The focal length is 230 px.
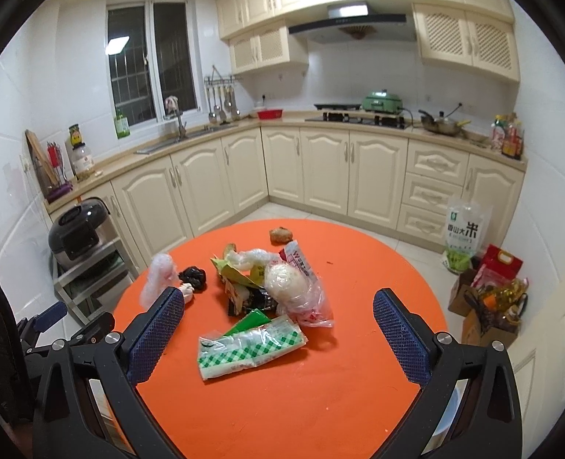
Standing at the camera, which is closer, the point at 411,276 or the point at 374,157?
the point at 411,276

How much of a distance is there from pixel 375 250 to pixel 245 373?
1.037 ft

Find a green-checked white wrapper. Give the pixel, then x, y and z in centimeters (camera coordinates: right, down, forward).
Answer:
(250, 346), at (-3.9, 14.4, 25.0)

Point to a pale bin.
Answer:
[451,410]

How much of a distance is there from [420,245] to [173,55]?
8.606ft

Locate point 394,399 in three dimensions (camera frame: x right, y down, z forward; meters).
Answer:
(0.131, 0.197, 0.184)

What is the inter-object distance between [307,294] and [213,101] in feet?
7.33

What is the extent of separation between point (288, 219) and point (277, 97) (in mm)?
2073

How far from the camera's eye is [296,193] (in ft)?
6.22

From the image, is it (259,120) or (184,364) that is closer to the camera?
(184,364)

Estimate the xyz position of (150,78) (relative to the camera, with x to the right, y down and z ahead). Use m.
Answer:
(-1.148, -1.320, 1.407)

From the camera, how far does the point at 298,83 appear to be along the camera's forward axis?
74.08 inches

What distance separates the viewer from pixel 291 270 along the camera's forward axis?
0.29 metres

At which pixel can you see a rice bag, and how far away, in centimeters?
[462,238], 106.0 centimeters

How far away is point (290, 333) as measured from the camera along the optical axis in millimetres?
263

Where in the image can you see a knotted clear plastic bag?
(158,273)

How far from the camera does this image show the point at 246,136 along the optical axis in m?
1.71

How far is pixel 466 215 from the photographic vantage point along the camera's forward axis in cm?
101.4

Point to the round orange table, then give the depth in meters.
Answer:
[352,385], 0.212 meters

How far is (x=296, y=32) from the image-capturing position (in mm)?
1219

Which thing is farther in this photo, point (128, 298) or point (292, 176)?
point (292, 176)

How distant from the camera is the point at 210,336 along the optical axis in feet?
0.94
